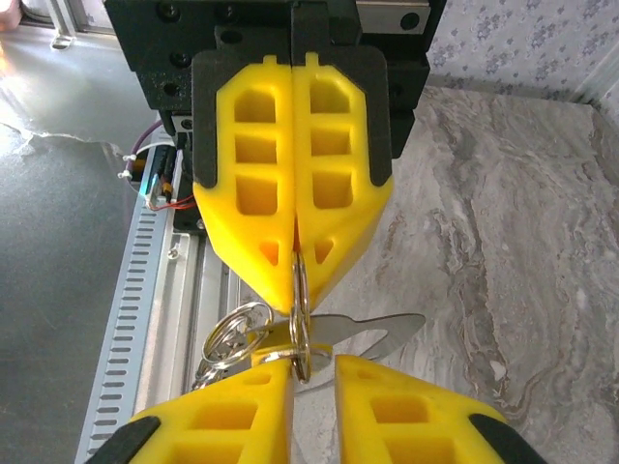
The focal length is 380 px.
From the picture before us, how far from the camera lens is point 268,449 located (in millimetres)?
56

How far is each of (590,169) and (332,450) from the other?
0.64 m

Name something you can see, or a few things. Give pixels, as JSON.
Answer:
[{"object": "flat silvery key", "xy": [384, 326]}, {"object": "keyring", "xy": [301, 320]}]

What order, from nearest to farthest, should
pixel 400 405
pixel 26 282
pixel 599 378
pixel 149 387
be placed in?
1. pixel 400 405
2. pixel 149 387
3. pixel 26 282
4. pixel 599 378

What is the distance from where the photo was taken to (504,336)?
17.66 inches

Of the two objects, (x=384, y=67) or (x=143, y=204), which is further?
(x=143, y=204)

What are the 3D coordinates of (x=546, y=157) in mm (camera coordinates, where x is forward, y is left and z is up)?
(655, -413, 132)

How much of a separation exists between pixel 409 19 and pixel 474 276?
42.8 centimetres

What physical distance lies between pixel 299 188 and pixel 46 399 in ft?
1.23

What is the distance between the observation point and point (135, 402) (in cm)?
34.8

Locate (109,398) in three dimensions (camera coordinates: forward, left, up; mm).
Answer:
(346, 186, -154)

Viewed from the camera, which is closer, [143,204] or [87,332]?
[87,332]

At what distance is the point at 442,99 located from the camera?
0.70 m

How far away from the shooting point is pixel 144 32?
110 millimetres

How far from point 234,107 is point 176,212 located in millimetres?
391

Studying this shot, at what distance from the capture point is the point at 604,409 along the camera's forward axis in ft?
1.37

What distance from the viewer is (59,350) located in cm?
36.1

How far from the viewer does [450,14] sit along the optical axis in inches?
26.09
